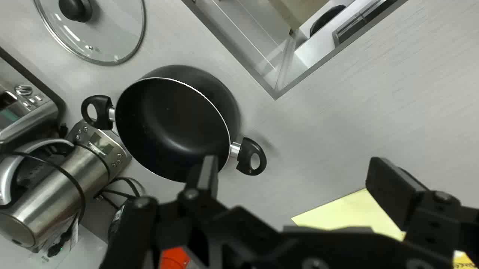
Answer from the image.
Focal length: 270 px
Operator: What distance separates the lid at (95, 26) from the camera? Use inches. Format: JSON
Robot: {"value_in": 22.2}
Operator: Checking: how far is the pot handle at (100, 101) from my camera right now? Use inches. Format: JSON
Robot: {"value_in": 21.1}
Operator: Width of the black side handle at (250, 148) greater than 3 in? Format: JSON
Robot: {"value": false}
Operator: What distance separates the lid at (95, 26) from the pot handle at (100, 101)? Use inches. Format: JSON
Robot: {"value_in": 6.4}
